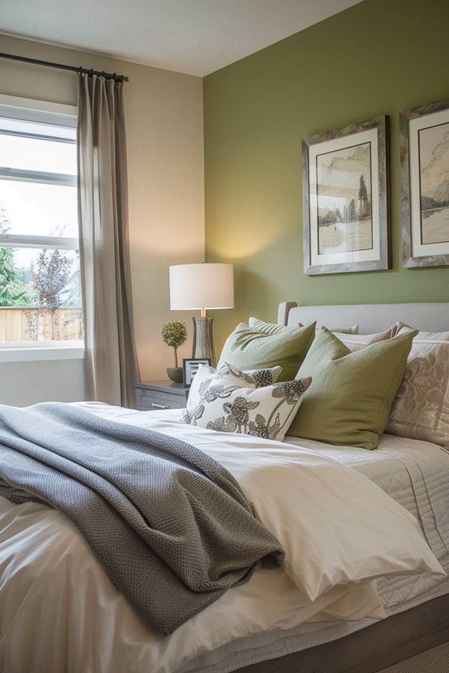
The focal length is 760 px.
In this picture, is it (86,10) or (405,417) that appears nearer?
(405,417)

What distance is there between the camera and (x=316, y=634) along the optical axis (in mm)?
2275

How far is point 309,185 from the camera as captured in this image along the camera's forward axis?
4.59 metres

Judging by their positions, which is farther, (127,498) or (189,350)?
(189,350)

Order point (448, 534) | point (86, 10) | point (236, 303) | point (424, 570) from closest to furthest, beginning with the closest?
point (424, 570), point (448, 534), point (86, 10), point (236, 303)

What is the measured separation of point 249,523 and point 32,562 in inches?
22.8

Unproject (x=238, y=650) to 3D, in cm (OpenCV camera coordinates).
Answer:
(4, 85, 207)

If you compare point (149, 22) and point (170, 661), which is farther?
point (149, 22)

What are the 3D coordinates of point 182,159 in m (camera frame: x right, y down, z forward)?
(-0.31, -1.29, 5.52)

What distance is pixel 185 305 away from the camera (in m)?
4.92

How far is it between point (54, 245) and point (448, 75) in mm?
2687

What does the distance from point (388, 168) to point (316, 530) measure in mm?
2487

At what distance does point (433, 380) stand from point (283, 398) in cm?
60

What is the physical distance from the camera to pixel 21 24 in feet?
15.0

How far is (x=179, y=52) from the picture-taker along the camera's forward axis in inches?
198

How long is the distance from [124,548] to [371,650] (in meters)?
1.07

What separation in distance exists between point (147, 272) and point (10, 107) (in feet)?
4.61

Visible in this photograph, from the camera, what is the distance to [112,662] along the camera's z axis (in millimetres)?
1769

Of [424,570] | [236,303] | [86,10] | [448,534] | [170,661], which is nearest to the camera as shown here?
[170,661]

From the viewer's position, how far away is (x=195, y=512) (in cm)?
204

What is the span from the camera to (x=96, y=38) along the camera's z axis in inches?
189

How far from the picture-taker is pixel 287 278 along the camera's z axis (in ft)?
15.9

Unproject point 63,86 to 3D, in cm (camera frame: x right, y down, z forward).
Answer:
(-106, -164, 499)
